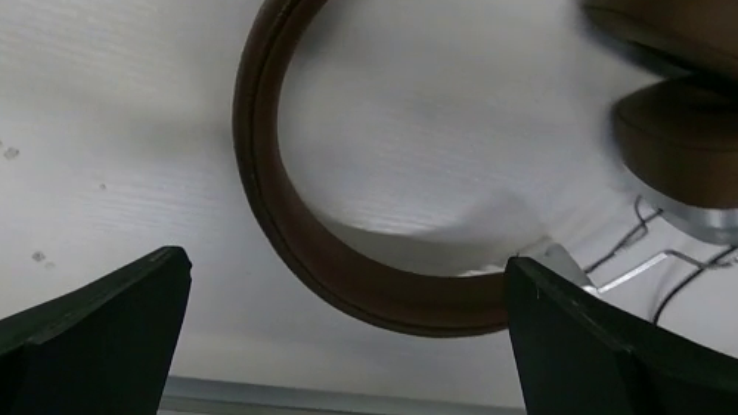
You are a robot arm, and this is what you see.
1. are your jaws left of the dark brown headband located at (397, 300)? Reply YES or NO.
YES
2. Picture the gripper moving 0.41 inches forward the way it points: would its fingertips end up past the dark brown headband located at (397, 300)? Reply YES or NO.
NO
